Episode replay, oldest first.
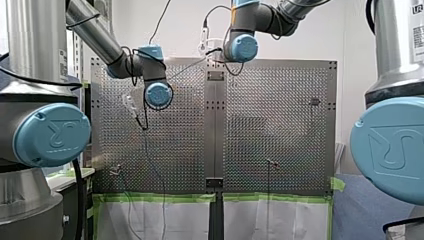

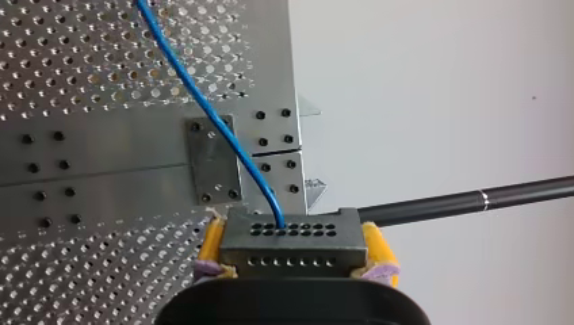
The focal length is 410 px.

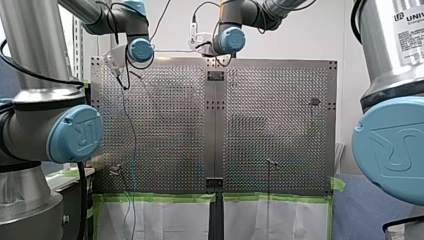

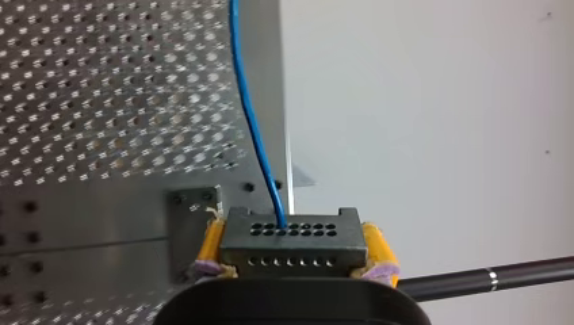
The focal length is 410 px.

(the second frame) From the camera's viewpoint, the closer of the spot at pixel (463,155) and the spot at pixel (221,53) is the spot at pixel (221,53).
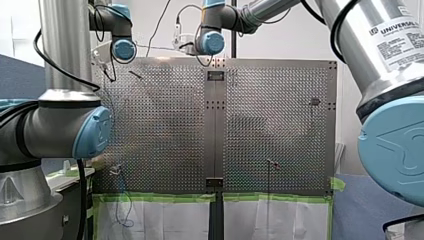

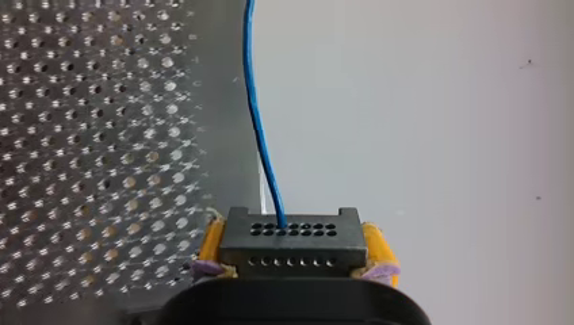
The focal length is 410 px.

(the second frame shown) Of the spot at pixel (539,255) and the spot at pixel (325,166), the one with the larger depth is the spot at pixel (539,255).
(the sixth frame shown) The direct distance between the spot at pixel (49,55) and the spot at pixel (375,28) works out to 290 millimetres.
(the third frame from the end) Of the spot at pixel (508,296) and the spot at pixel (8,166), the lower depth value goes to the spot at pixel (8,166).
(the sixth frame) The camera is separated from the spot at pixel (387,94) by 400 millimetres.
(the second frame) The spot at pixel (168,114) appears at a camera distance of 442 millimetres.
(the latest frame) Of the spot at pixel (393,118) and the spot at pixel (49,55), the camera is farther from the spot at pixel (393,118).
